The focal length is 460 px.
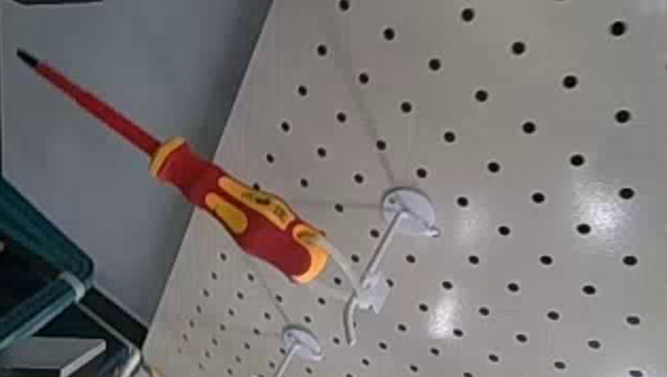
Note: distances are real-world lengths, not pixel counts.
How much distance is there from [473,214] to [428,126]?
5.9 centimetres

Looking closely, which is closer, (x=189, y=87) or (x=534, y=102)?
(x=534, y=102)

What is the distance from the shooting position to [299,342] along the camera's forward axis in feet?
1.28

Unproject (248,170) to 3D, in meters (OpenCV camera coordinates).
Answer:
(-0.060, -0.013, 0.324)

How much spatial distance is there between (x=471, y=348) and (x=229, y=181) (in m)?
0.21

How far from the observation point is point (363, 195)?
0.964ft

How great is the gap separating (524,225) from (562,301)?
0.183 ft

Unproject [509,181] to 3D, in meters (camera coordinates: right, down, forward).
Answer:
(0.095, -0.004, 0.248)

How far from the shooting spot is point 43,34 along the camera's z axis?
1.279 ft

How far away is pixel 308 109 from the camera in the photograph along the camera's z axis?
10.95 inches

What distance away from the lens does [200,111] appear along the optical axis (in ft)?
1.16

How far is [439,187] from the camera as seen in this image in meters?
0.27

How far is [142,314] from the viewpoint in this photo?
1.789ft

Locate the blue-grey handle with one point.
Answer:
(20,221)

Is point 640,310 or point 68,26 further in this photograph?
point 68,26

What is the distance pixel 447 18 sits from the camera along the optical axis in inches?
8.64

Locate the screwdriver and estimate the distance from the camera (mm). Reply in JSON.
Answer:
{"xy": [217, 202], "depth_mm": 221}

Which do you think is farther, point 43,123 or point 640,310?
point 43,123

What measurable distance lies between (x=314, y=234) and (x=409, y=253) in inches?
3.89
